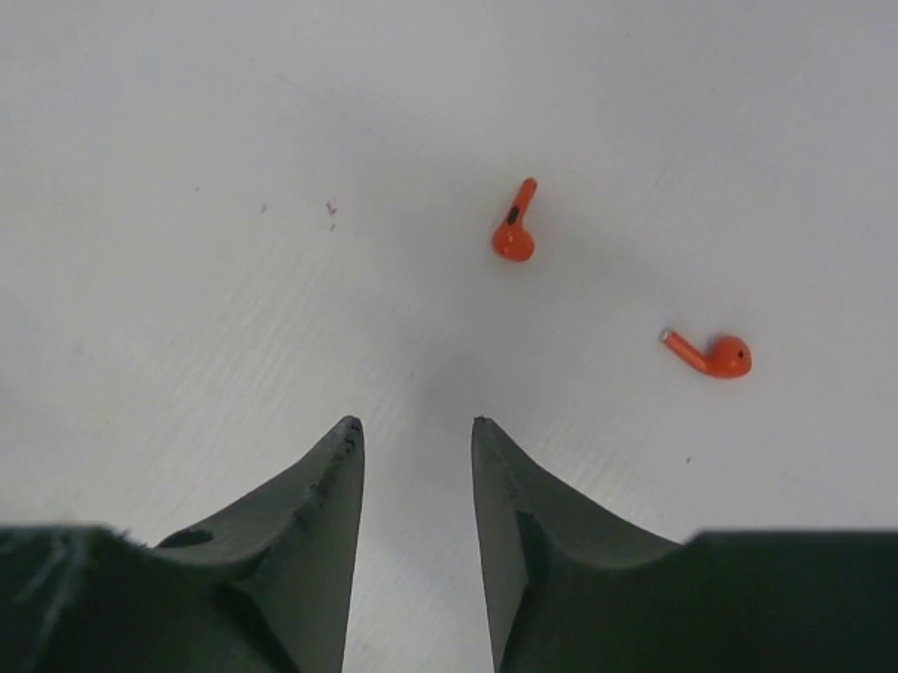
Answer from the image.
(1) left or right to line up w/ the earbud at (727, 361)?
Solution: right
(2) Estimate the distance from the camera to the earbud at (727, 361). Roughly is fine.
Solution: ~21 centimetres
